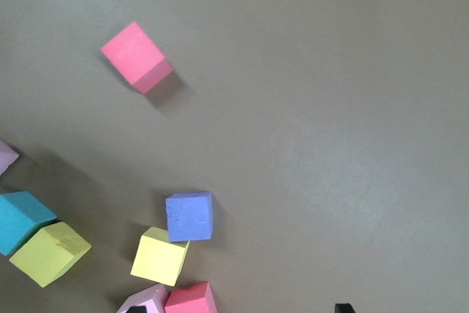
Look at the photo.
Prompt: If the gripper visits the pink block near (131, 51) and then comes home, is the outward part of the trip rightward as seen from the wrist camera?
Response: no

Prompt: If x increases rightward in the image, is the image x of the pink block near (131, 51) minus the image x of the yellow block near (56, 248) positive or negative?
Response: positive

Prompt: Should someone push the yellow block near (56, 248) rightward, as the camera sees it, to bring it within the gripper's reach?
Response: yes

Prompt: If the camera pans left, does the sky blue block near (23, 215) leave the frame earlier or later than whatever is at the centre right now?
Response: later

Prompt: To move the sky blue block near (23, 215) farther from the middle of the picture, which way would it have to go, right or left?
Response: left

